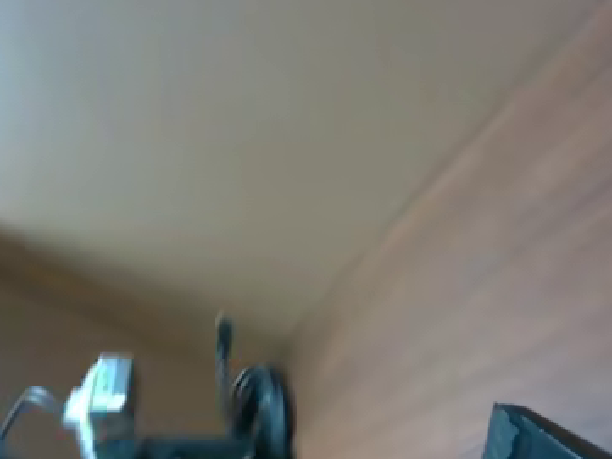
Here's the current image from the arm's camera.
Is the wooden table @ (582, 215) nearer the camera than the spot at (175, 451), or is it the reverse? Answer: The spot at (175, 451).
